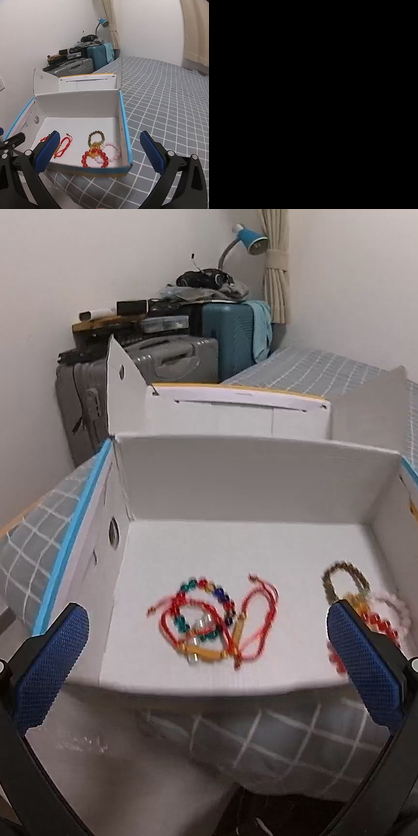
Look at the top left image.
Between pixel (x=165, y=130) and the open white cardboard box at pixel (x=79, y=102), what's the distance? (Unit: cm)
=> About 32.8 cm.
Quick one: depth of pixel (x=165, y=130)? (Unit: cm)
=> About 30.0 cm.
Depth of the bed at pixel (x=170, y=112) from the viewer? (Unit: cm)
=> About 37.7 cm.
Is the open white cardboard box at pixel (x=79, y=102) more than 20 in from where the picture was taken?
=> Nope.
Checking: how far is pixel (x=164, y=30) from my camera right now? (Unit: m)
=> About 0.730 m.
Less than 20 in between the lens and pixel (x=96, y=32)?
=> Nope.
